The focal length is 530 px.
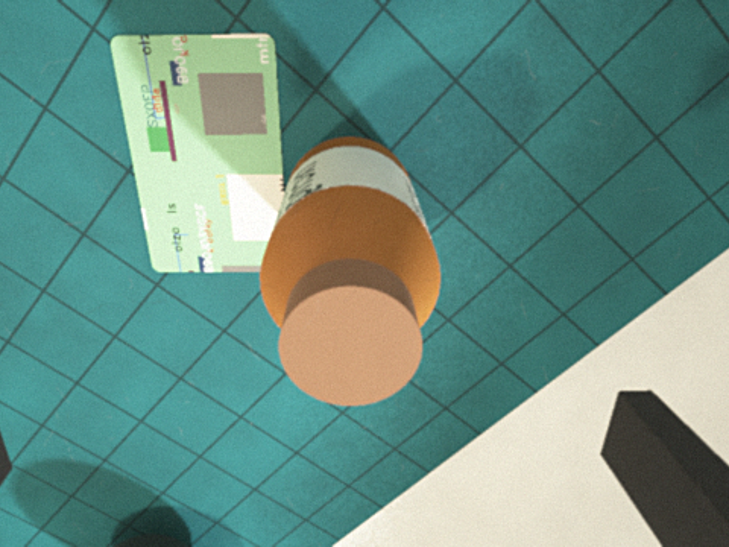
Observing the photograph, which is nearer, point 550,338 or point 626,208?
point 626,208

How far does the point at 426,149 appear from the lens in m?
0.19

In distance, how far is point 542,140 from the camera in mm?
190

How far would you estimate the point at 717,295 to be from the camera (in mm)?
223

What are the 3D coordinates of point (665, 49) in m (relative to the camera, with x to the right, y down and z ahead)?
(0.098, -0.073, 0.178)

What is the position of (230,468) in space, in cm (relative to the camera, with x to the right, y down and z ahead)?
(-6.6, 9.6, 25.7)

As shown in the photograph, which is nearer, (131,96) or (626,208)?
(131,96)

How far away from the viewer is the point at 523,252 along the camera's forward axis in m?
0.21

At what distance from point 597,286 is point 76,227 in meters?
0.21

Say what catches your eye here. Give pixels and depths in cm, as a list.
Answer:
- card (202, 146): 18.6 cm
- bottle (350, 274): 10.8 cm

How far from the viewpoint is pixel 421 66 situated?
177mm

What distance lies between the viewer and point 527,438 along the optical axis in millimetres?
255

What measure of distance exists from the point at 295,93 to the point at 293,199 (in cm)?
5.7

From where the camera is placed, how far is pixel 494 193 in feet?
0.65

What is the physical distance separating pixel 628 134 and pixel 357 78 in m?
0.10

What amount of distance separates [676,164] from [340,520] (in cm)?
22.4

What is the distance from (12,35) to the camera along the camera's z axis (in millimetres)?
168
